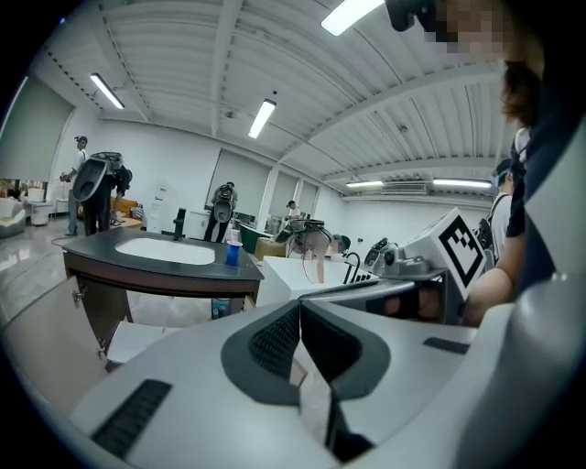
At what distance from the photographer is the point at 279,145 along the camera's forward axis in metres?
3.24

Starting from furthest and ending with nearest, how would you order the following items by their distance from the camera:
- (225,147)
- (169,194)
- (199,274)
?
(225,147) > (169,194) > (199,274)

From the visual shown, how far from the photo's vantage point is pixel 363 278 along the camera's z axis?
1.36 m

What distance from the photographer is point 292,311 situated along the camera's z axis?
0.09 meters

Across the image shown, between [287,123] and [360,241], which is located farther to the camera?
[360,241]

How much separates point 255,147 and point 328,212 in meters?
3.23

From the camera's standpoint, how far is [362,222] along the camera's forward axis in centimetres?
459.3

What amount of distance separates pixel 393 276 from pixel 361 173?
3.94 meters

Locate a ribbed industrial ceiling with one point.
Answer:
[184, 55]

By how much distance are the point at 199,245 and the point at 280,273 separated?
662mm

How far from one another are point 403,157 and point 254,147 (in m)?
3.63

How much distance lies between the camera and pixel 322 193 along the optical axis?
15.834 ft

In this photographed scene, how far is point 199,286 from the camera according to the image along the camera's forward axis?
39.8 cm

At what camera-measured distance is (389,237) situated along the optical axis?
12.212 feet

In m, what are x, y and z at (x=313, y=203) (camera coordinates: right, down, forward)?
(0.649, -1.109, 4.927)

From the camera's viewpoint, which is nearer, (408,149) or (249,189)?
(408,149)

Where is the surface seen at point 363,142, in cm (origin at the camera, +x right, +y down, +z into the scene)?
(133.9, -183.3, 230.8)

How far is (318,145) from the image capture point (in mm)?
2871
